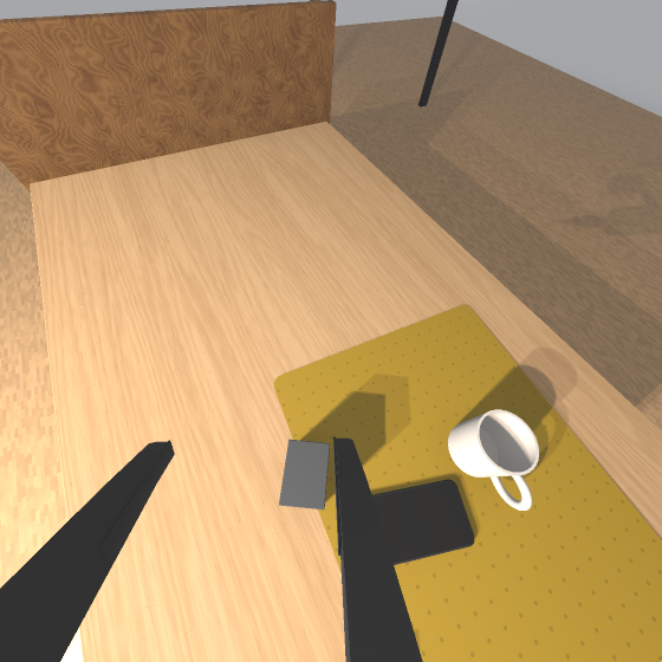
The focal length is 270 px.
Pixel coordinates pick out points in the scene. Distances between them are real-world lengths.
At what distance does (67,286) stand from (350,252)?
0.51m

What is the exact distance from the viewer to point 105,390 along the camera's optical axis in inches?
15.46

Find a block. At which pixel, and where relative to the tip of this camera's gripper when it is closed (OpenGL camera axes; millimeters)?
[305, 474], offset (-1, -115, -200)

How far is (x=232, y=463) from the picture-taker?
35.7 cm

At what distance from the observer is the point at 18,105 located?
0.51m

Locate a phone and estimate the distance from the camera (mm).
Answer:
[423,520], 331 mm

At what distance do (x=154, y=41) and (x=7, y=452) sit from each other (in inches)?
52.44

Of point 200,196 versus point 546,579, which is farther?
point 200,196

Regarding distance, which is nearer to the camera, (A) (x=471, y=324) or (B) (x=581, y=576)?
(B) (x=581, y=576)

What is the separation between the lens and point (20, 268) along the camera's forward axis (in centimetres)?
134.3

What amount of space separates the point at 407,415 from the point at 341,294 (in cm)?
23.6

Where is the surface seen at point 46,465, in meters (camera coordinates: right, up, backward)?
(-0.983, -0.464, -0.945)

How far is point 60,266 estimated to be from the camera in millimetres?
496

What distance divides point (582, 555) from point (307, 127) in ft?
3.46

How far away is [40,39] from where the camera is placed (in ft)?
1.54

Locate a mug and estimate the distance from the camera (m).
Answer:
[500,447], 0.375 m

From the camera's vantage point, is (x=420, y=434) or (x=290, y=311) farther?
(x=290, y=311)

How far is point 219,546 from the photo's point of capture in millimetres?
314

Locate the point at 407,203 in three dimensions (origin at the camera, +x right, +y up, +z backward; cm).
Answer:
(18.2, 30.3, -65.1)

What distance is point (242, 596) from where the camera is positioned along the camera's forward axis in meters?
0.29
